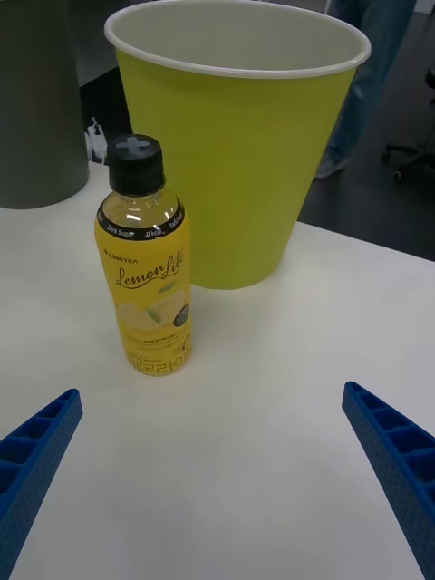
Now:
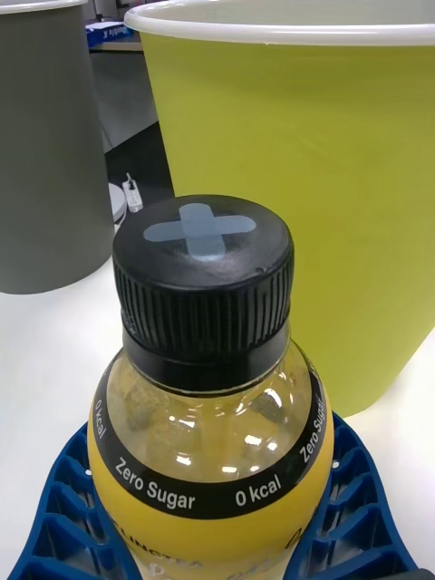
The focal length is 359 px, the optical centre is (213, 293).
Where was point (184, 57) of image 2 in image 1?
[136, 63]
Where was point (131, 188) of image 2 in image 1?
[97, 133]
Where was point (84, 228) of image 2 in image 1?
[67, 159]
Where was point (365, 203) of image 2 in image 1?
[223, 140]
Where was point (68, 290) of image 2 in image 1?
[55, 207]
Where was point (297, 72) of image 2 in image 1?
[184, 79]
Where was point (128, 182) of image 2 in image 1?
[93, 127]
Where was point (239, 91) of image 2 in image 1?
[162, 83]
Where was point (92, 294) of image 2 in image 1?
[74, 211]
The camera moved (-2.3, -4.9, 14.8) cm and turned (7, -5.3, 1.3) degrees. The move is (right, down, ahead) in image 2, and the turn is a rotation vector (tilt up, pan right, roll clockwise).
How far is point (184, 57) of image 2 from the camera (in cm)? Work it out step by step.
Same point in image 1: (136, 63)
Lens distortion: small
Corrected for the turn = (136, 63) rotated by (-7, 5.3, -1.3) degrees = (170, 125)
Shift in y = 125 - 57 = 68 px
Pixels from centre = 125 - 293 = -168 px
Depth = (focal length * move down - pixels from centre * move ahead) / shift = (359 * (-4.9) - (-168) * 14.8) / 68 = (-1759.1 - (-2486.4)) / 68 = 727.3 / 68 = 10.7 cm
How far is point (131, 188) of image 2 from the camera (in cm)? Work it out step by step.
Same point in image 1: (97, 133)
Lens distortion: small
Corrected for the turn = (97, 133) rotated by (-7, 5.3, -1.3) degrees = (134, 188)
Shift in x = 134 - 131 = 3 px, too small to triangulate
Estimated depth: about 207.9 cm
